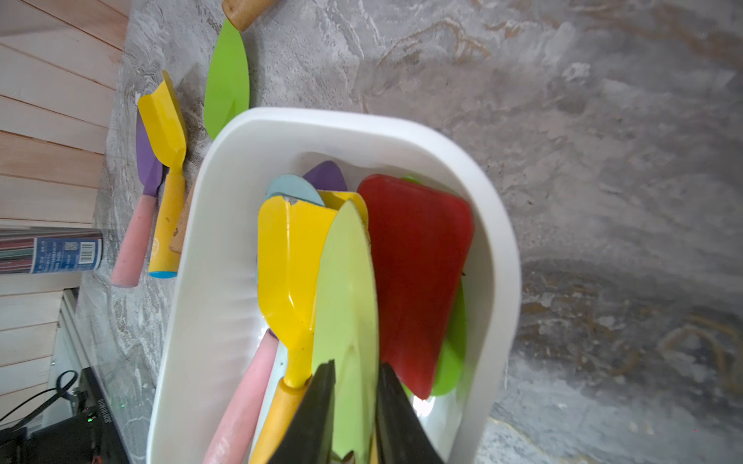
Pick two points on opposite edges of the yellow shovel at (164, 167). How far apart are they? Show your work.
True size: about 20.1 cm
Opposite edges: (159, 84), (171, 277)
Size in the image = sqrt((171 - 159)^2 + (277 - 84)^2) = 193 px
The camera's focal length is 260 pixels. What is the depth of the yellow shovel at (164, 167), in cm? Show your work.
Depth = focal length * true size / size in the image = 260 * 20.1 / 193 = 27.1 cm
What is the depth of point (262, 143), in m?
0.143
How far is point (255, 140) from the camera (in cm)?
14.1
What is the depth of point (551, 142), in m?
0.116
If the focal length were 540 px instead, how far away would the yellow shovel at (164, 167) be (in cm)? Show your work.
Depth = focal length * true size / size in the image = 540 * 20.1 / 193 = 56.2 cm
